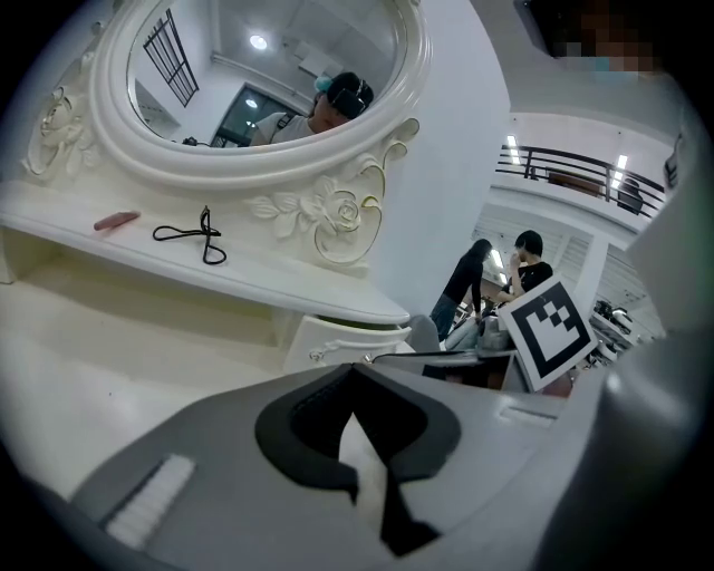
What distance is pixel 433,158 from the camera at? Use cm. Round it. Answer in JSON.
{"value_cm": 33}
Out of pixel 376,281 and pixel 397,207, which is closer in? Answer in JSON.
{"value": "pixel 397,207"}
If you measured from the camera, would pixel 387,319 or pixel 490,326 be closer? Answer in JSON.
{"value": "pixel 490,326"}
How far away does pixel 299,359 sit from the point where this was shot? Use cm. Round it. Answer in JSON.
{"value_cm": 17}
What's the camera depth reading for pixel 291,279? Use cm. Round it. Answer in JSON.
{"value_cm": 18}
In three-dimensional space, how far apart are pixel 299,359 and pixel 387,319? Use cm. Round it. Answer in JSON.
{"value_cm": 12}
